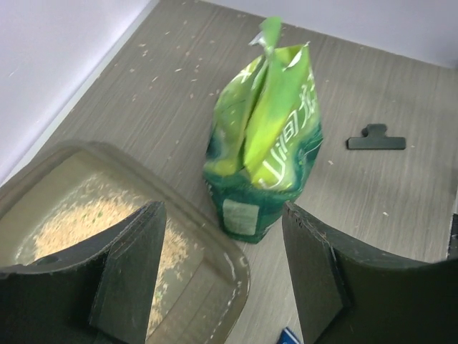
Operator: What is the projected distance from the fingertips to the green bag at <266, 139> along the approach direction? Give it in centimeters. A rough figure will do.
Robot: 11
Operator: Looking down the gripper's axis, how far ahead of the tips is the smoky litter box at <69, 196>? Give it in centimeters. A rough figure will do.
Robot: 19
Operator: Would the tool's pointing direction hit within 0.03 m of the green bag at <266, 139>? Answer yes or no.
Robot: no
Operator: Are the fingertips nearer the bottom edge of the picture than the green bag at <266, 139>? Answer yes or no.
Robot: yes
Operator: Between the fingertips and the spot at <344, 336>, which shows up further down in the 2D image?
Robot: the spot at <344, 336>
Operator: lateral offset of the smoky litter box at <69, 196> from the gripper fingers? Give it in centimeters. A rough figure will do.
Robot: 27 left
